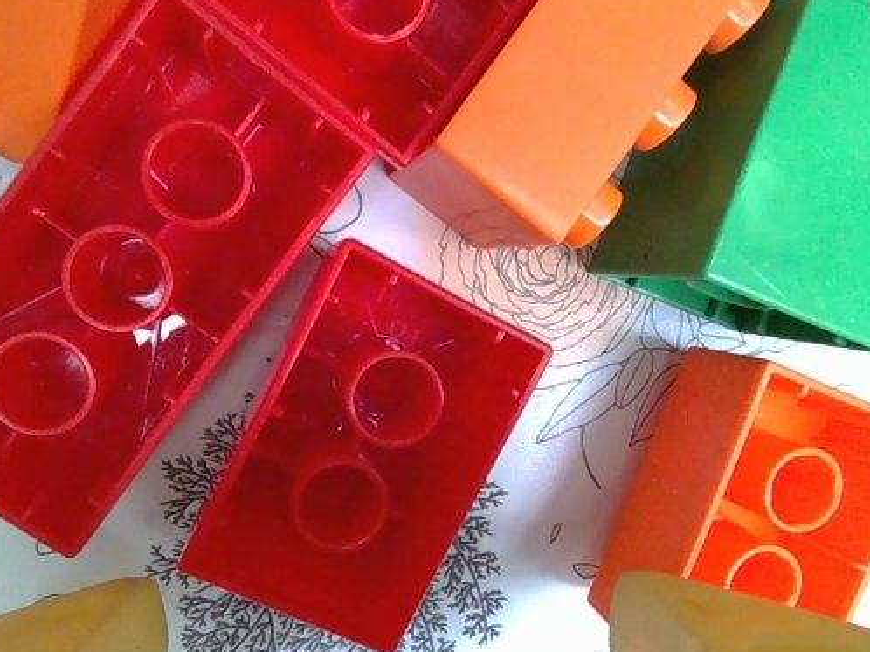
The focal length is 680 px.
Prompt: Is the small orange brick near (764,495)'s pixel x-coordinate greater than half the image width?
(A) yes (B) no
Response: A

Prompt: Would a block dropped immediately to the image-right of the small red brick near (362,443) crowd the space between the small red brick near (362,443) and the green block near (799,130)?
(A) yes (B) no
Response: A

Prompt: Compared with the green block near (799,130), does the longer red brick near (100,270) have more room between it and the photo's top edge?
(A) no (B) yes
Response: B

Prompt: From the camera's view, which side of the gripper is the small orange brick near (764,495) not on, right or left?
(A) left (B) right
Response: A

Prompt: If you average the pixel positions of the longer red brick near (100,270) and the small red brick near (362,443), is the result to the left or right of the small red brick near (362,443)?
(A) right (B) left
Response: B

